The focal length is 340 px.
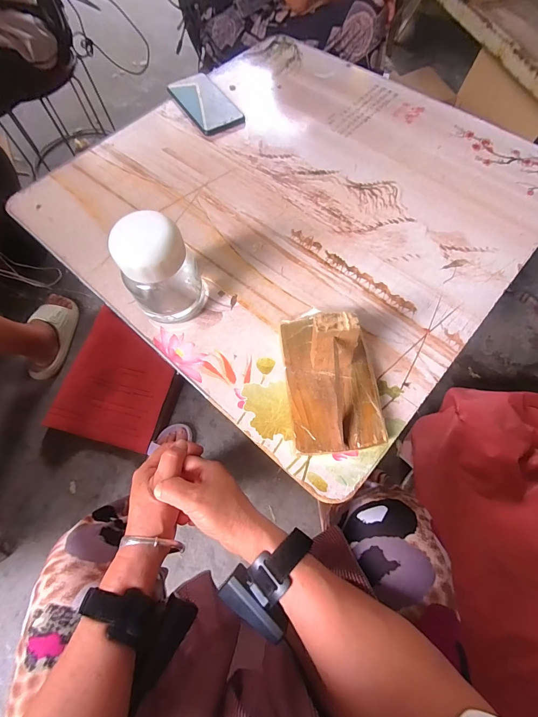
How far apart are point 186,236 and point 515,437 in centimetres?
66.6

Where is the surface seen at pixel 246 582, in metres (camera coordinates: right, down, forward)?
(-0.022, 0.214, 0.321)

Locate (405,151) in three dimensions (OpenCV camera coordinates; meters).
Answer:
(0.201, -0.304, 0.496)

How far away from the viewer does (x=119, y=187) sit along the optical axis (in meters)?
0.49

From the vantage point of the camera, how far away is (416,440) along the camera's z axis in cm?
69.3

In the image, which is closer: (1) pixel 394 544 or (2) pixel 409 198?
(1) pixel 394 544

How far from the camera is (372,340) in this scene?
0.38 m

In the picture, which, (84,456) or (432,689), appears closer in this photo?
(432,689)

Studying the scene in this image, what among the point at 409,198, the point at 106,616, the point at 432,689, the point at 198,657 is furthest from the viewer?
the point at 409,198

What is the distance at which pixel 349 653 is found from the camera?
0.26 metres

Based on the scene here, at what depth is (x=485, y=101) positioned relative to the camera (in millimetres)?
894

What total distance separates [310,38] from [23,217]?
0.83 meters

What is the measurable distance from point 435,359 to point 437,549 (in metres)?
0.19

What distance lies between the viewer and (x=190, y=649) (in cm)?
35.7

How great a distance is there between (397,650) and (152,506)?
0.770 feet

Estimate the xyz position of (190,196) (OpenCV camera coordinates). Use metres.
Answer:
(-0.111, -0.230, 0.477)

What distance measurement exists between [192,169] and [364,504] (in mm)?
508

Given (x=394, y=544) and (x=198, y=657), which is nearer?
(x=394, y=544)

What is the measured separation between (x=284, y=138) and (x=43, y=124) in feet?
4.33

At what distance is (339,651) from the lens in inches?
10.28

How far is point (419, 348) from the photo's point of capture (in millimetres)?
374

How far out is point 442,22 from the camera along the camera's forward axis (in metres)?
1.33

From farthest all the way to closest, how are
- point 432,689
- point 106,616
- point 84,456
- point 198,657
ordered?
point 84,456
point 198,657
point 106,616
point 432,689
